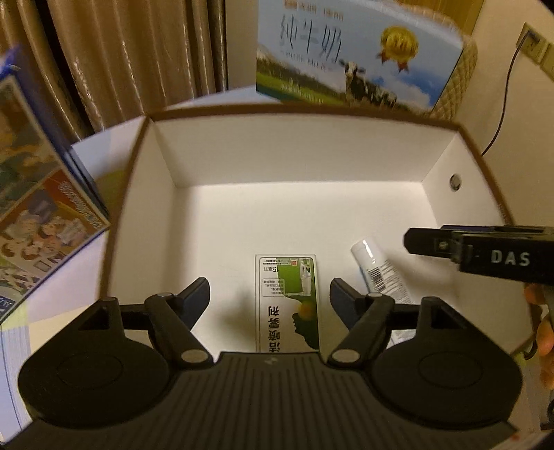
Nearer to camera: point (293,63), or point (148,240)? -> Point (148,240)
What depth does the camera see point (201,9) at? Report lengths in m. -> 0.782 m
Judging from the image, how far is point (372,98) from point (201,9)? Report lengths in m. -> 0.958 m
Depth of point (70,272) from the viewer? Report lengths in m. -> 0.236 m
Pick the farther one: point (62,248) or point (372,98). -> Point (372,98)
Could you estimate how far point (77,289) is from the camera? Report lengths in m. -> 0.228 m
